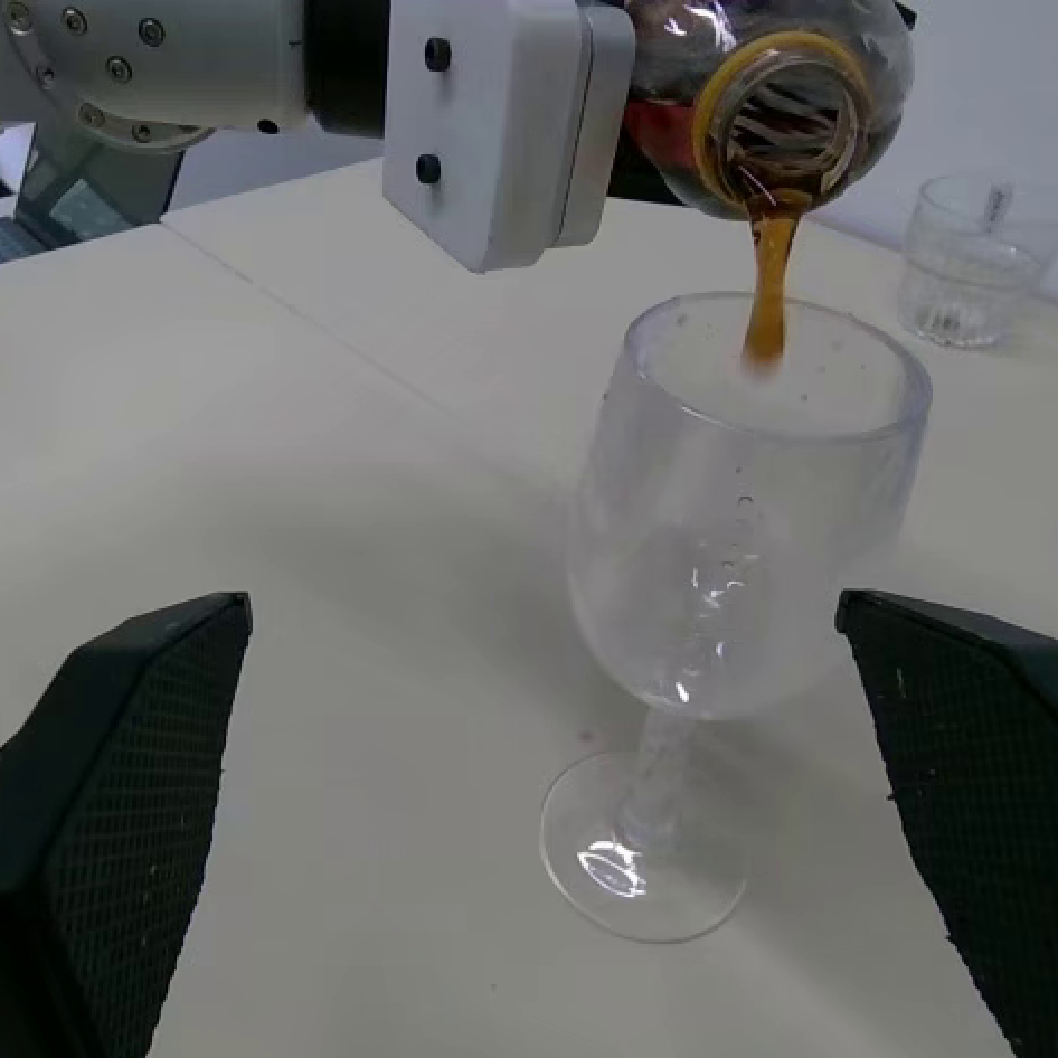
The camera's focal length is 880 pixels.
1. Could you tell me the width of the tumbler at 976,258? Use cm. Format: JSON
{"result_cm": 8.1}
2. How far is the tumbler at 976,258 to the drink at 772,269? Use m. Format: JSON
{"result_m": 0.440}
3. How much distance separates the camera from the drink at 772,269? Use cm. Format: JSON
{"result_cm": 17.5}
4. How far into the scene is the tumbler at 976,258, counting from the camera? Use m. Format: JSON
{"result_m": 0.521}
